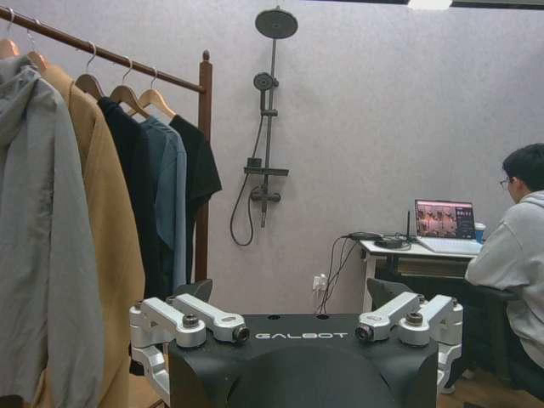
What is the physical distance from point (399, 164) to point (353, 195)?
358 millimetres

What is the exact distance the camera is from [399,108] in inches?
84.16

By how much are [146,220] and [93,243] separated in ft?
0.649

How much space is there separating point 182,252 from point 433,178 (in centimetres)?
182.8

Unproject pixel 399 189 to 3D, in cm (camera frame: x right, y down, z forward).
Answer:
(82.6, -13.0, 218.7)

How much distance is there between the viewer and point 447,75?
210.9cm

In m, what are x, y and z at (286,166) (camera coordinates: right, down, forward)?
(0.082, -0.280, 2.195)

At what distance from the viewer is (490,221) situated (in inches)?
85.87

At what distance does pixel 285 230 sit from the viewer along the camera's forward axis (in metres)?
2.235

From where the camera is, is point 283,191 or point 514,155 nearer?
point 514,155

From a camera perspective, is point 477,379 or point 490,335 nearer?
point 490,335

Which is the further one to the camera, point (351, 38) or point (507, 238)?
point (351, 38)

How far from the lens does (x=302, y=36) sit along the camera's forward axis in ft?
6.930

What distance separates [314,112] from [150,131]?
141.5 cm

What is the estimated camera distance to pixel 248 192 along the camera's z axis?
7.263ft

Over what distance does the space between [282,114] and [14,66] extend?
64.46 inches

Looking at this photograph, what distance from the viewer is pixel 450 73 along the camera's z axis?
82.99 inches

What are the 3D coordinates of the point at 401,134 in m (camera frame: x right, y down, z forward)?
(0.825, -0.479, 2.153)

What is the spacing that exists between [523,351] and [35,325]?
156.3 cm

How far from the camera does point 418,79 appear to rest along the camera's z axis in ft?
6.945

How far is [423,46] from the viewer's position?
6.879ft
